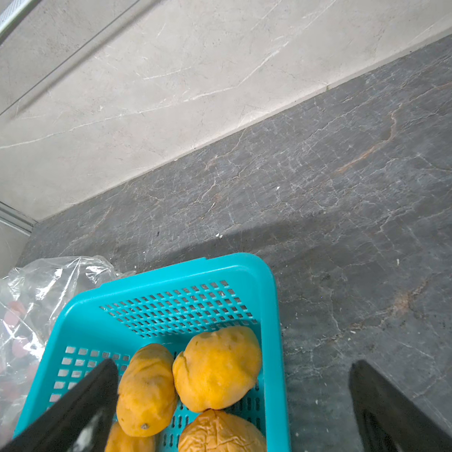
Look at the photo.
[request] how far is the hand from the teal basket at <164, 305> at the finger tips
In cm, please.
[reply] Roughly 19.1 centimeters
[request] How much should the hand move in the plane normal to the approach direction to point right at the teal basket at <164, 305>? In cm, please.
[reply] 7.9 centimeters left / 10.1 centimeters down
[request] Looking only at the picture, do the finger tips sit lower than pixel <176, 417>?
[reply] No
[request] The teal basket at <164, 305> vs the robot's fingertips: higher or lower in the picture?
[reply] Higher
